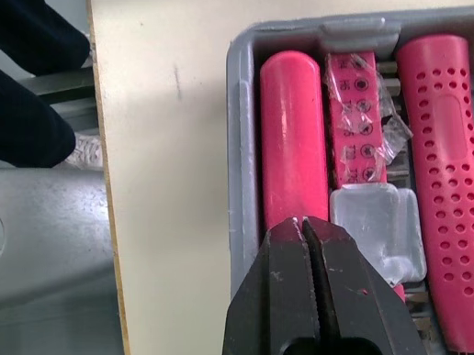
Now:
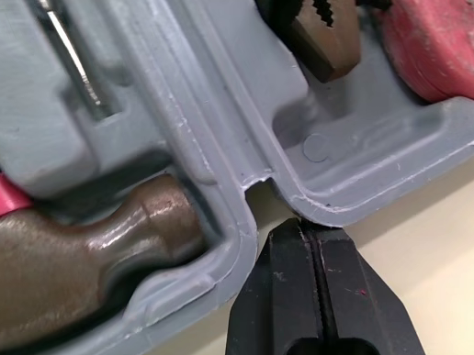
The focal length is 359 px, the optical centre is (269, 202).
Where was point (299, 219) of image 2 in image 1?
on the gripper
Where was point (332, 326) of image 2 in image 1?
on the gripper
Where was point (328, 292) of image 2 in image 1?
on the gripper
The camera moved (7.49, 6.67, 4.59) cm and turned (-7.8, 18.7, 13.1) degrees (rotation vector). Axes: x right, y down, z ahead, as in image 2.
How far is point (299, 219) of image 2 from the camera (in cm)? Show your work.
Match in image 1: it moves with the camera, so can't triangulate
Estimated depth ≈ 9.0 cm
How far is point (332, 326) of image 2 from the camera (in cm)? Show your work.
Match in image 1: it moves with the camera, so can't triangulate
Estimated depth ≈ 6.0 cm
